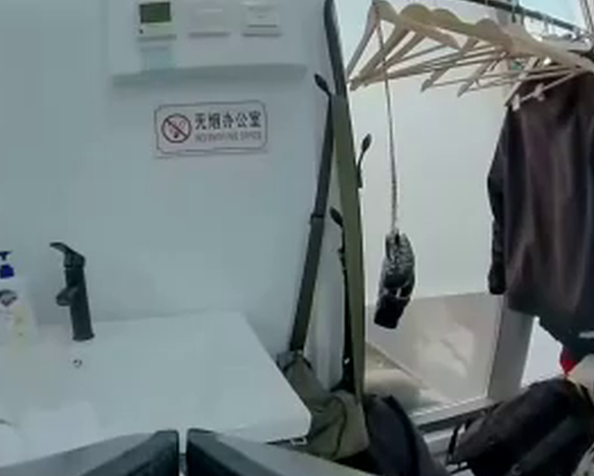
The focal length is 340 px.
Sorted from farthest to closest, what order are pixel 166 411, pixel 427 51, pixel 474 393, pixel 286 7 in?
pixel 474 393, pixel 427 51, pixel 286 7, pixel 166 411

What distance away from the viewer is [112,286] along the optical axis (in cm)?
67.4

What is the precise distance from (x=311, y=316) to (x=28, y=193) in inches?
28.08

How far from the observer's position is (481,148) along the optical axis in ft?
3.93

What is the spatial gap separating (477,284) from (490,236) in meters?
0.19

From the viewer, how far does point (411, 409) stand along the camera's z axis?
1481 millimetres

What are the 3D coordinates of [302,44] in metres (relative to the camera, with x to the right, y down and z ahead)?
(0.030, -0.423, 0.720)

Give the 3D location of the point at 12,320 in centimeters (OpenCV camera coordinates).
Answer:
(-55.5, 16.6, 51.0)

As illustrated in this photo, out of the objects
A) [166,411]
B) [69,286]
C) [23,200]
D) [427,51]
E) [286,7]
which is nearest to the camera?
[166,411]

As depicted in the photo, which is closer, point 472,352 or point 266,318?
point 266,318

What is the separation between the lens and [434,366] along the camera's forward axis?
60.98 inches

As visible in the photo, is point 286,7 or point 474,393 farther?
point 474,393

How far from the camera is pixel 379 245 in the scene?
1.02 meters

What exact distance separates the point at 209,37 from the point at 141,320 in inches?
25.08

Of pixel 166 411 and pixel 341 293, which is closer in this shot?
pixel 166 411

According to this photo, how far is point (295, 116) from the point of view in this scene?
2.533 feet

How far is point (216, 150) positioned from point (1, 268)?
0.53 metres

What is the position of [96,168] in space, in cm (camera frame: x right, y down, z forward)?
(-42.3, -15.8, 64.4)

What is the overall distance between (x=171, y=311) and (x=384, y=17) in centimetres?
83.1

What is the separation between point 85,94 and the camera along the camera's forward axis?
0.62 m

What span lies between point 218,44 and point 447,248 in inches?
39.58

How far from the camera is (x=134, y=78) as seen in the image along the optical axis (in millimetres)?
652

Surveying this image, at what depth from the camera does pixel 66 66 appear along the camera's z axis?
0.60 metres
